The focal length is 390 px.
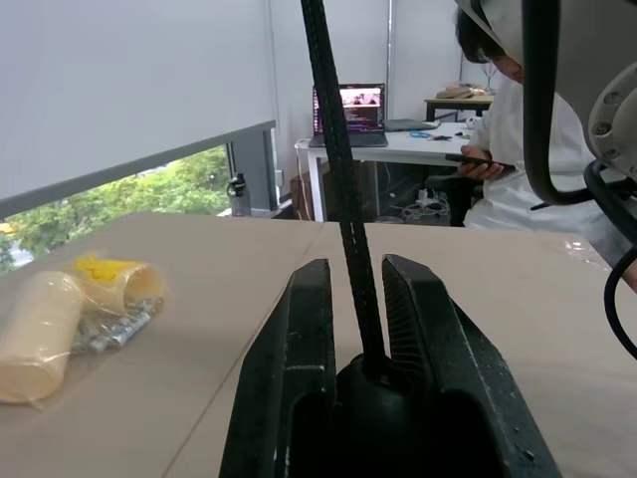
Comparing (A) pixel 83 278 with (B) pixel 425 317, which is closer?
(B) pixel 425 317

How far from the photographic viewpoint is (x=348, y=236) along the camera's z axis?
0.084m

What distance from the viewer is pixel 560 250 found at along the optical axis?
0.552 m

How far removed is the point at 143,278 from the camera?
435 millimetres

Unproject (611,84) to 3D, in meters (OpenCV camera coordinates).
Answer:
(0.110, -0.059, 0.149)

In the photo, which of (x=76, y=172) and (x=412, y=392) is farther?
(x=76, y=172)

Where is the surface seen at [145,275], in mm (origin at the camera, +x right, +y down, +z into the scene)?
(-193, 40, 436)

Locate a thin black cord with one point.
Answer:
[338, 179]

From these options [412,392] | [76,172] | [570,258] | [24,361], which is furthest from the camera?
[76,172]

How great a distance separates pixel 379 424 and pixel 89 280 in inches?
16.53

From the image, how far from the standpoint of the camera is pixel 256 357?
0.067m

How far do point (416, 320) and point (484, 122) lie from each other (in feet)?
3.646

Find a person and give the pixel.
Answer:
[520, 170]

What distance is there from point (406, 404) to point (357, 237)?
34 mm

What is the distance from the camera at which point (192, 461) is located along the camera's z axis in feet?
0.848

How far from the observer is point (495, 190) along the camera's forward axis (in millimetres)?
1010

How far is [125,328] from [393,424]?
384 mm

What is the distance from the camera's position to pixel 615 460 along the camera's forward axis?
25.6cm

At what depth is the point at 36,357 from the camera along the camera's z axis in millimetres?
309
